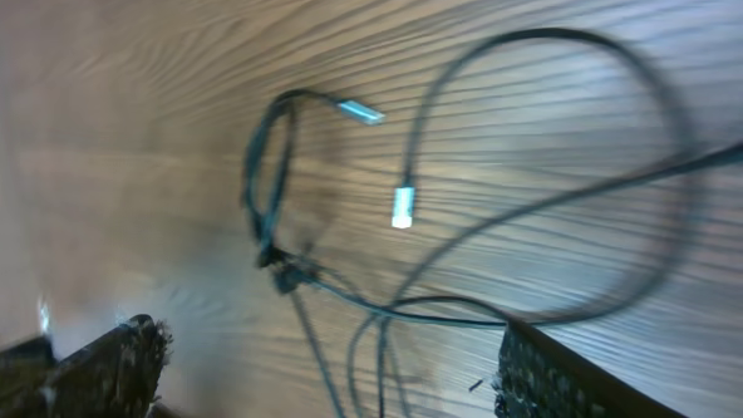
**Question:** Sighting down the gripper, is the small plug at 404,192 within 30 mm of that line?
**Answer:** no

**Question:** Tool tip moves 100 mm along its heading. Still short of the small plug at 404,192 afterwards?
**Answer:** yes

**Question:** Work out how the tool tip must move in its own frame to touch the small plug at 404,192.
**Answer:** right by 45 mm, down by 48 mm, forward by 185 mm

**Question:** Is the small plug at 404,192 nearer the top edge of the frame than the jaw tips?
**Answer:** yes

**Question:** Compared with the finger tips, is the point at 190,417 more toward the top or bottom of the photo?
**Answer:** bottom

